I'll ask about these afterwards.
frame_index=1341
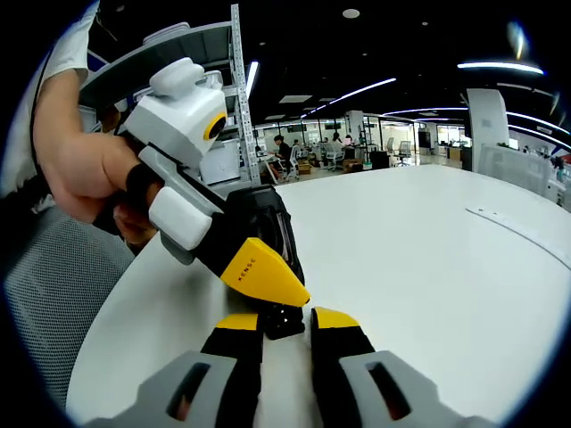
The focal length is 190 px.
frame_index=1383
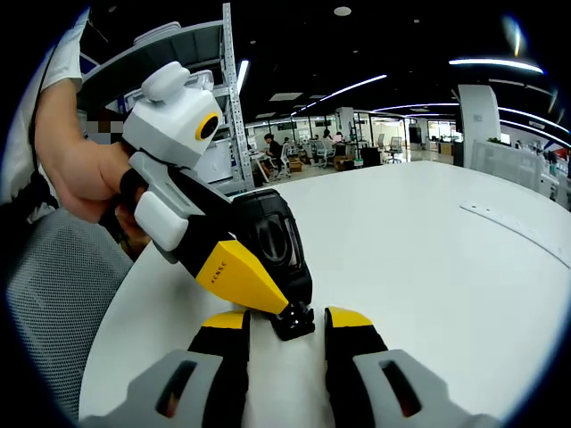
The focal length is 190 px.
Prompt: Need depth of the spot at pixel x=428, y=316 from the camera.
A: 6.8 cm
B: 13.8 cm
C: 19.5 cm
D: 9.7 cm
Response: D

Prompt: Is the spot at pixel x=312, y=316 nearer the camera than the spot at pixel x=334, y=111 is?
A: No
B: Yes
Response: B

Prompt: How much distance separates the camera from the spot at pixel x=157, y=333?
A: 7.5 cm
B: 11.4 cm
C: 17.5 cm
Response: B

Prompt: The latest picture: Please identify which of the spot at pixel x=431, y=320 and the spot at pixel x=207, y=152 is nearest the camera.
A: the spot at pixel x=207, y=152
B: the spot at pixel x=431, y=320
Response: B

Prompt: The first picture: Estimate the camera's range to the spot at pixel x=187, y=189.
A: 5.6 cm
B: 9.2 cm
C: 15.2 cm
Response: B

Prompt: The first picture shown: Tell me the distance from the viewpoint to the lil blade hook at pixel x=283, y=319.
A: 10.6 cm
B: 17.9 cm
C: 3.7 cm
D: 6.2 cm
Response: A

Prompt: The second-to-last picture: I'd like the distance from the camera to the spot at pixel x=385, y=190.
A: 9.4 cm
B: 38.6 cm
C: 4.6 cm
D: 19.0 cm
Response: B

